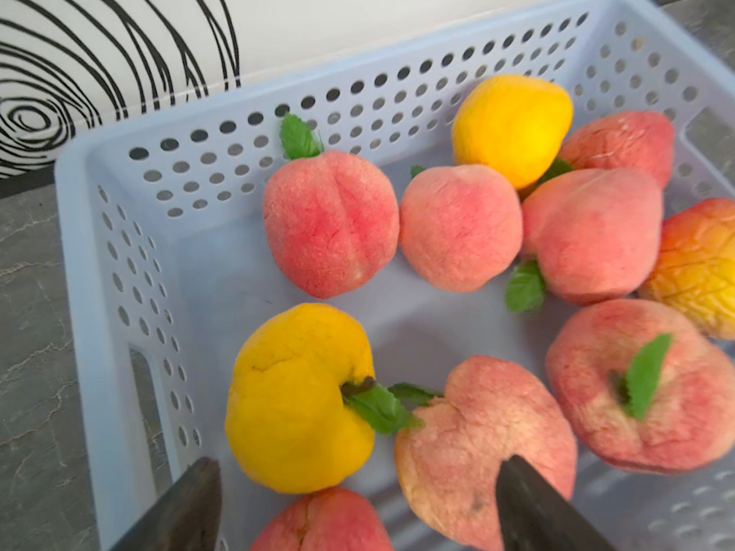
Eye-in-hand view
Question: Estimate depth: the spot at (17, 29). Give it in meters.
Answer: About 0.215 m.

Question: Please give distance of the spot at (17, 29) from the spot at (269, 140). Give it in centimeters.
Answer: The distance is about 16.7 cm.

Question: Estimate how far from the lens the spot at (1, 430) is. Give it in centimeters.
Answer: The depth is 19.5 cm.

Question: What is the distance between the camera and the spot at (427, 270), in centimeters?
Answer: Roughly 20.4 cm.

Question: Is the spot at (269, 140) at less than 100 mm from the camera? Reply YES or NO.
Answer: NO

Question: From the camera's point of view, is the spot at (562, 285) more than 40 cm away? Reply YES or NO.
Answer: NO

